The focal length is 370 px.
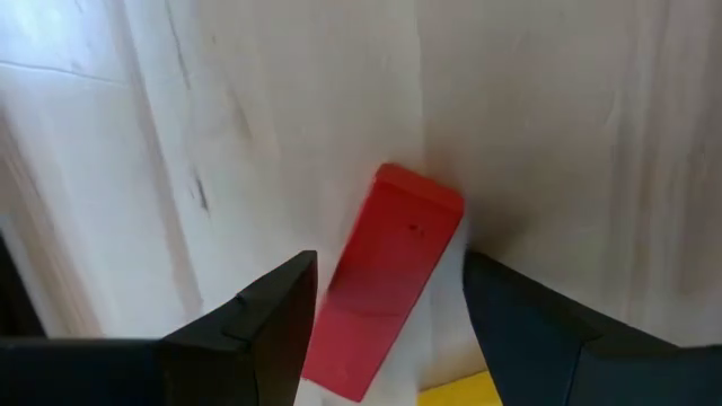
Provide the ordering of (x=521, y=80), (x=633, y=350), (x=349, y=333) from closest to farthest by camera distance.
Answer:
(x=633, y=350) → (x=521, y=80) → (x=349, y=333)

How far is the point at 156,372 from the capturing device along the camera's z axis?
35 millimetres

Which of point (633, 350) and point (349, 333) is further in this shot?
point (349, 333)

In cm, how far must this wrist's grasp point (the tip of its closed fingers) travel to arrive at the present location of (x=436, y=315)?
1.9

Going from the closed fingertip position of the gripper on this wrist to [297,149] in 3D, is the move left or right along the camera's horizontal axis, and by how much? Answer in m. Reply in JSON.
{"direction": "left", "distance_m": 0.029}

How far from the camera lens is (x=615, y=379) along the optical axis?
0.054 m

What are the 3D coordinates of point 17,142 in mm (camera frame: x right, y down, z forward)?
(-127, -23, 133)

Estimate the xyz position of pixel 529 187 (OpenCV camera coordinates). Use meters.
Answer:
(0.042, -0.005, 0.092)

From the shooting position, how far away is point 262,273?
0.124 meters

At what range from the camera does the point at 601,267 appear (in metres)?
0.095

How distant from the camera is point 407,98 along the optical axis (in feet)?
0.304

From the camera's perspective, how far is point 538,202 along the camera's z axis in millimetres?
93

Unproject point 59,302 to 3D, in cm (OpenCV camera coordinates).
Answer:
(-13.4, 4.3, 16.0)

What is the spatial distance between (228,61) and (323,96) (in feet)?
0.096

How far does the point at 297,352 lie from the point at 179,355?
50 mm

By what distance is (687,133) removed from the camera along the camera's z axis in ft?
0.262

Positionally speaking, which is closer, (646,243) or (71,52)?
(646,243)

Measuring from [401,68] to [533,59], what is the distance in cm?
3.0

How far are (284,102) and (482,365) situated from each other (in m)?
0.100

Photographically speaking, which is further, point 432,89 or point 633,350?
point 432,89

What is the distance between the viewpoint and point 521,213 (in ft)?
0.312

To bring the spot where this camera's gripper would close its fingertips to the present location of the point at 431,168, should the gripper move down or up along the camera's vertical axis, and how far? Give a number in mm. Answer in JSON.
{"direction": "up", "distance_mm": 29}

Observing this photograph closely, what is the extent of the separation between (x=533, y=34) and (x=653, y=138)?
36mm

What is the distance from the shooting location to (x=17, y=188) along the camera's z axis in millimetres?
141

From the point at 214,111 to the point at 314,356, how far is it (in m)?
0.080

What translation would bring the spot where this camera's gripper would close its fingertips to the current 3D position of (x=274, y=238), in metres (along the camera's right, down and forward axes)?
(-0.039, -0.009, 0.008)

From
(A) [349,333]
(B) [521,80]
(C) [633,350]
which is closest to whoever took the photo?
(C) [633,350]
